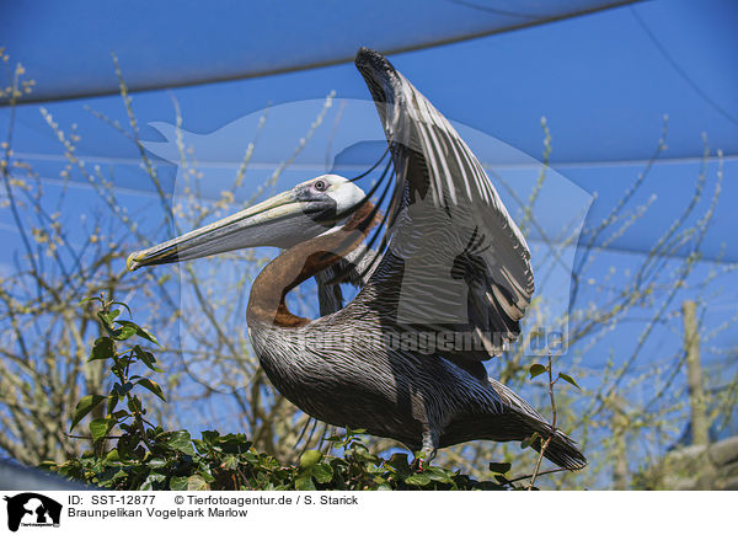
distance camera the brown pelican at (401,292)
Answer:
1.63 m
